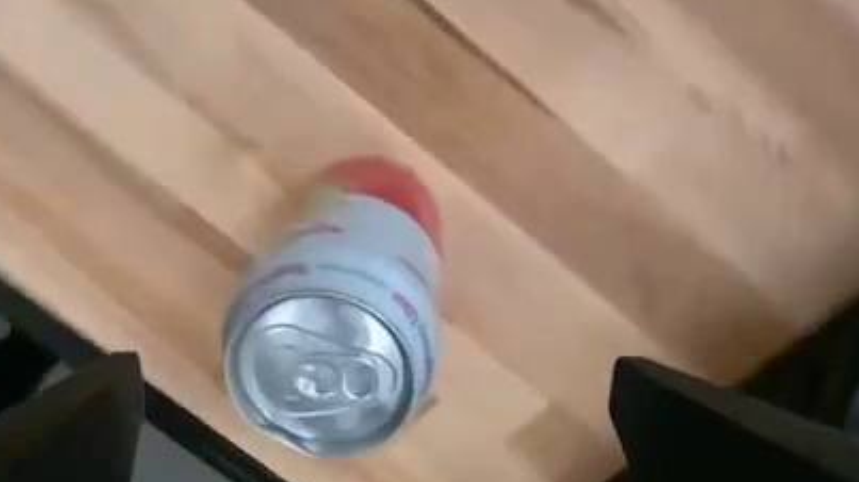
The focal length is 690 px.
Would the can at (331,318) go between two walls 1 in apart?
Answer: no
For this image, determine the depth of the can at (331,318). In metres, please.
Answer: 0.186 m
